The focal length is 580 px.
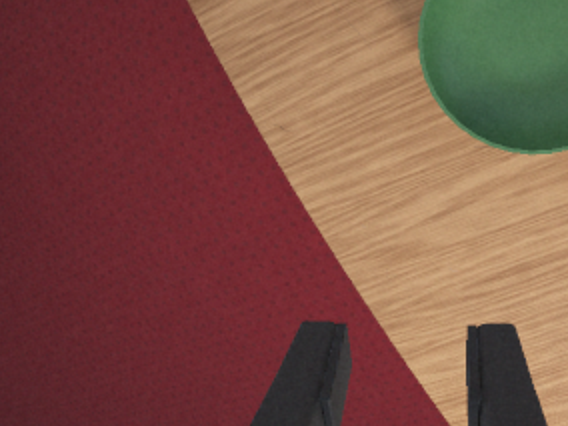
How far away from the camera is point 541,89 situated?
0.362 m

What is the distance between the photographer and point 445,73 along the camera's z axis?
1.195 feet

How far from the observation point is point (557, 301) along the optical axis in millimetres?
446

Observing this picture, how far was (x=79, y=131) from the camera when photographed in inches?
60.63

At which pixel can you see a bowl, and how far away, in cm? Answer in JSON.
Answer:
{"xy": [537, 39], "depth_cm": 34.6}

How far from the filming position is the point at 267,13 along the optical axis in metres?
0.402

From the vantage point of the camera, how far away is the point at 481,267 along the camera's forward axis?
45.1cm

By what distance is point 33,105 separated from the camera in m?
1.551

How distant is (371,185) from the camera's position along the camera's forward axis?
1.456ft
